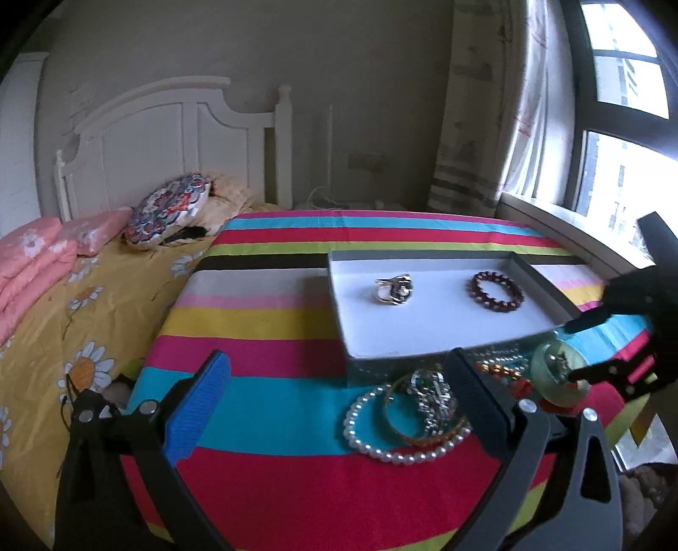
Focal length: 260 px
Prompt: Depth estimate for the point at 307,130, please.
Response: 1019 mm

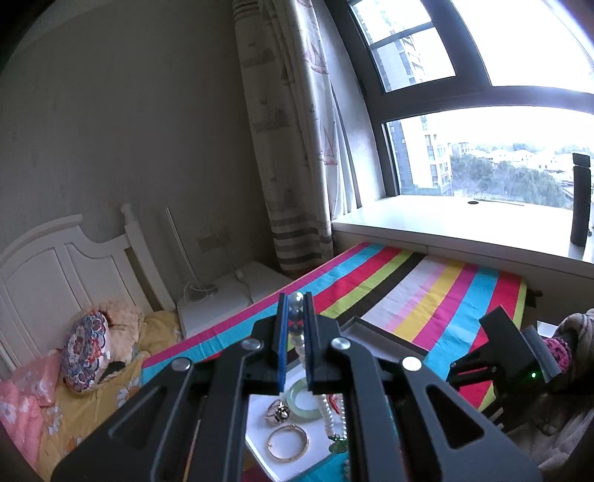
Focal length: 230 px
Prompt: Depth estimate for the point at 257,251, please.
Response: 1317 mm

